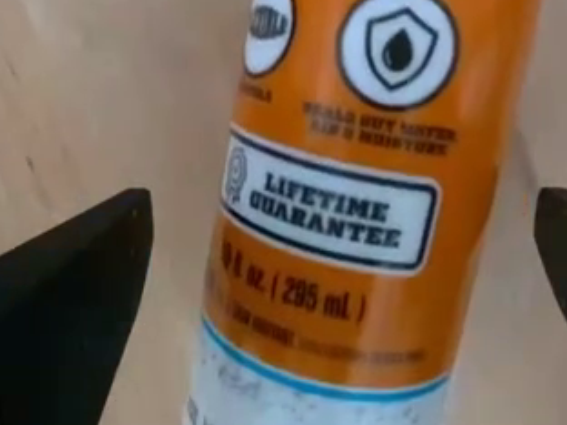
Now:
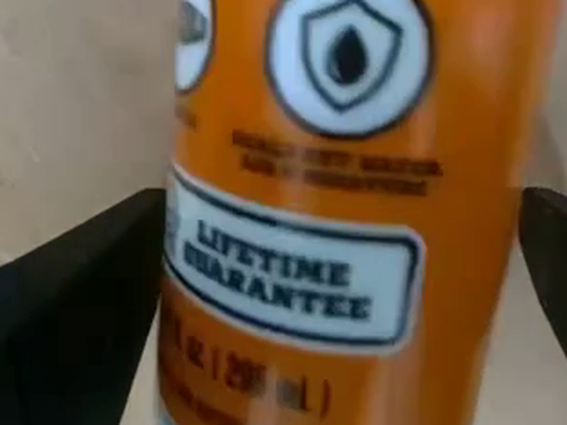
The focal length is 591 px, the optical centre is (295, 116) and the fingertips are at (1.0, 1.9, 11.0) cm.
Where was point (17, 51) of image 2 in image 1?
[91, 47]
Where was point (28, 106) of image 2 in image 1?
[95, 91]
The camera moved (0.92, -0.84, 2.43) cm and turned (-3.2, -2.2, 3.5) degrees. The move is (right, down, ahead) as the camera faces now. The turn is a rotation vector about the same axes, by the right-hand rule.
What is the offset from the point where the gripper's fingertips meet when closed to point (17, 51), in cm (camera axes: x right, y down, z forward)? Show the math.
In image 1: (91, 47)
Lens distortion: small
Corrected for the turn = (91, 47) rotated by (3.2, 2.2, -3.5) degrees = (110, 26)
Shift in x = 110 - 17 = 93 px
Pixels from centre = 110 - 295 = -185 px
Depth = (focal length * move right - pixels from centre * move ahead) / shift = (591 * 0.92 - (-185) * 2.43) / 93 = (543.72 - (-449.55)) / 93 = 993.27 / 93 = 10.7 cm
Right of the camera = (x - centre x) * depth / focal length = (17 - 295) * 10.7 / 591 = -5.0 cm
Down from the camera = (y - centre y) * depth / focal length = (51 - 116) * 10.7 / 591 = -1.2 cm
From the fingertips = (right, down, depth) - fingertips = (-5.0, -1.2, 10.7) - (1.0, 1.9, 11.0) = (-6.0, -3.1, -0.3) cm
Between the fingers? no
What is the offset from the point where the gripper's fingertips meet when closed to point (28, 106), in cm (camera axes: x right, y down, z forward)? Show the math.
In image 1: (95, 91)
Lens distortion: small
Corrected for the turn = (95, 91) rotated by (3.2, 2.2, -3.5) degrees = (117, 70)
Shift in x = 117 - 28 = 89 px
Pixels from centre = 117 - 295 = -178 px
Depth = (focal length * move right - pixels from centre * move ahead) / shift = (591 * 0.92 - (-178) * 2.43) / 89 = (543.72 - (-432.54)) / 89 = 976.26 / 89 = 11.0 cm
Right of the camera = (x - centre x) * depth / focal length = (28 - 295) * 11.0 / 591 = -5.0 cm
Down from the camera = (y - centre y) * depth / focal length = (106 - 116) * 11.0 / 591 = -0.2 cm
From the fingertips = (right, down, depth) - fingertips = (-5.0, -0.2, 11.0) - (1.0, 1.9, 11.0) = (-6.0, -2.1, 0.0) cm
Between the fingers? no
